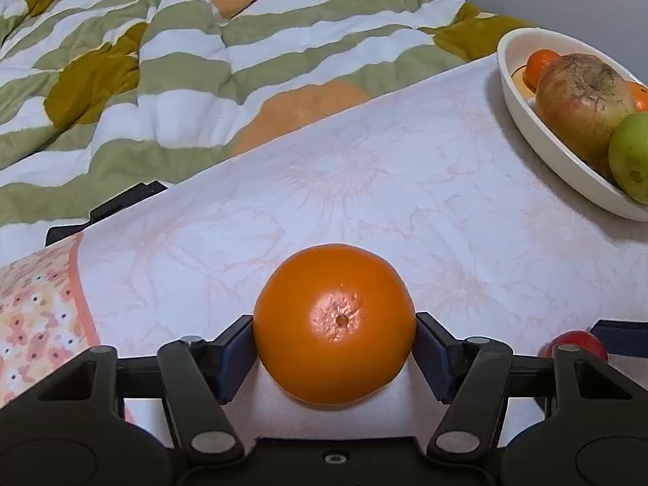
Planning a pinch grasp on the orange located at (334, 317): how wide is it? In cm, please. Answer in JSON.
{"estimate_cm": 5.4}
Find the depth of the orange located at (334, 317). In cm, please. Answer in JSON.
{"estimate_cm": 12.5}
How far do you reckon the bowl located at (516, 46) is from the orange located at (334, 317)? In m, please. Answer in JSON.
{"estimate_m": 0.273}
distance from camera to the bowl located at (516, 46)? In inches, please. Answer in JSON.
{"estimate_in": 11.1}
